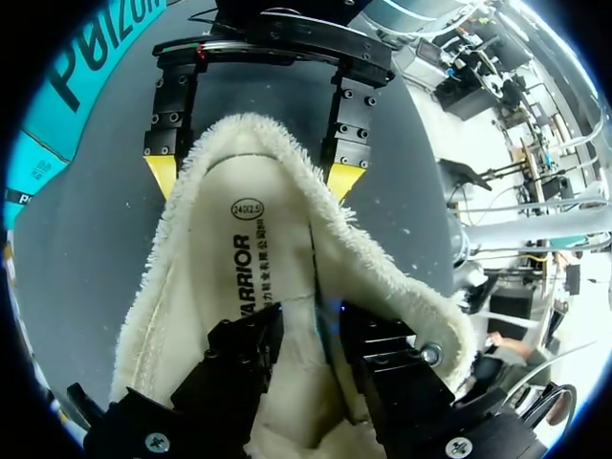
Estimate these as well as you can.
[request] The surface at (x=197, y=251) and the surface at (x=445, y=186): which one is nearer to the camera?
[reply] The surface at (x=197, y=251)
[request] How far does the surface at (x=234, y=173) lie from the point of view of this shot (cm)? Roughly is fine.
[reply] 10 centimetres
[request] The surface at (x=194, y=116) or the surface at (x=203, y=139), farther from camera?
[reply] The surface at (x=194, y=116)
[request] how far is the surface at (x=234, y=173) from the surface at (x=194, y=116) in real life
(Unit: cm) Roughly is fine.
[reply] 8 centimetres
